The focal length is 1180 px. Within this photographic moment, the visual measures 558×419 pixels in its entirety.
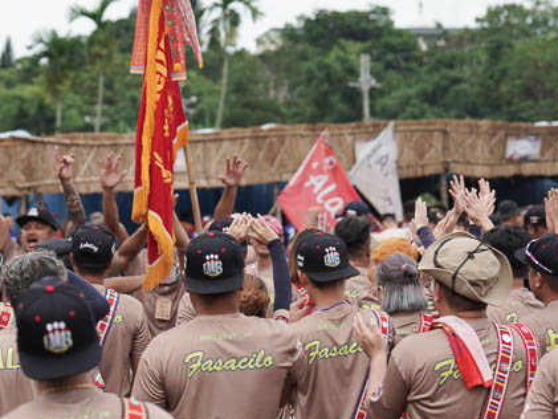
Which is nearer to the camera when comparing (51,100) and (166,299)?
(166,299)

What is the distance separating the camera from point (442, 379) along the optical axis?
5.32 m

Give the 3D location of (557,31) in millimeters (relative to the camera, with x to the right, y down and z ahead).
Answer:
(15094, -9746, 66256)

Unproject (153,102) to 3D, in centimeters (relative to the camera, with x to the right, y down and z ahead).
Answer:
(-79, -67, 740)

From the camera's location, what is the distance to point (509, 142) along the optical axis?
23.5 m

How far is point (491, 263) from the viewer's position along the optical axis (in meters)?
5.39

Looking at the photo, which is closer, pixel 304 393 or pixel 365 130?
pixel 304 393

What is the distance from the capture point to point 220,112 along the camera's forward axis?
48.2m

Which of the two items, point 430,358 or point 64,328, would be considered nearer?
point 64,328

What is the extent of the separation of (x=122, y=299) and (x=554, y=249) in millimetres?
2066

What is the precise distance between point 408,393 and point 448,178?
16.6 metres

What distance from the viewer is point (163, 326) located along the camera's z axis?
762cm

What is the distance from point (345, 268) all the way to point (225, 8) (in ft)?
135

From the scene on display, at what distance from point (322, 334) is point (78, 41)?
138ft

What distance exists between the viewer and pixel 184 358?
4.88 metres

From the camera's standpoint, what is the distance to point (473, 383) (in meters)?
5.28

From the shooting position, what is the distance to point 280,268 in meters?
6.65

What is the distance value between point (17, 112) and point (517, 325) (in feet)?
154

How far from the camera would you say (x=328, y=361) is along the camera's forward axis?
581 cm

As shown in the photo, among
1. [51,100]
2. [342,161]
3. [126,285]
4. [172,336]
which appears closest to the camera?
[172,336]

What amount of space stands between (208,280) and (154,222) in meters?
1.94

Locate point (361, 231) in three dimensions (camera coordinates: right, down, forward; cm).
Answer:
(49, 13, 727)

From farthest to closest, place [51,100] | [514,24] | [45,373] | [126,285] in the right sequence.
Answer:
[514,24], [51,100], [126,285], [45,373]
